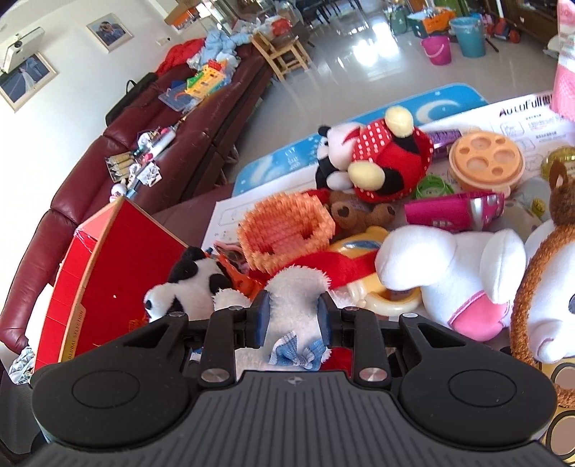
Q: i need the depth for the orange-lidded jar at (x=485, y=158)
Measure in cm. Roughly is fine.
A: about 26 centimetres
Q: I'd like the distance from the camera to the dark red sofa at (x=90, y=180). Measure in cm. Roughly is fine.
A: about 139 centimetres
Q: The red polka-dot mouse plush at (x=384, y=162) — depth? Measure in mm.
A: about 306 millimetres
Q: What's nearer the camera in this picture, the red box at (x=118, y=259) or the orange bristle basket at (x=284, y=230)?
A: the orange bristle basket
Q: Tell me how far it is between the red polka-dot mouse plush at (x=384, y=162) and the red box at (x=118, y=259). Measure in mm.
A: about 417 millimetres
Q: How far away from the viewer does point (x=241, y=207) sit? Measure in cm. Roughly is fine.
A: about 56 centimetres
